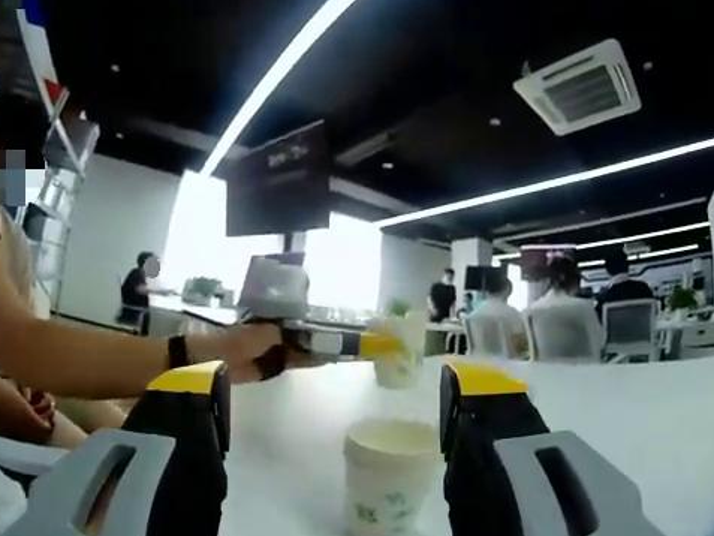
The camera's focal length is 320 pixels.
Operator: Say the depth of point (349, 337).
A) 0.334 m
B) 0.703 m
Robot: A
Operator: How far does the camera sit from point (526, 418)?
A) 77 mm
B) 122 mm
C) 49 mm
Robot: A
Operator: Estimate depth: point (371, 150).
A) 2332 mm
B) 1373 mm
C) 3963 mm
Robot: C
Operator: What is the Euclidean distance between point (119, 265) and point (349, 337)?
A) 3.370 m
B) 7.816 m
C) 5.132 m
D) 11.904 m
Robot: C
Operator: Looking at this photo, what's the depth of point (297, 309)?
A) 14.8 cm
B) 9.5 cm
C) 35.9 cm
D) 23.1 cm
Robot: C
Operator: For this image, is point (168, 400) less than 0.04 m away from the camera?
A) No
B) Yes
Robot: A
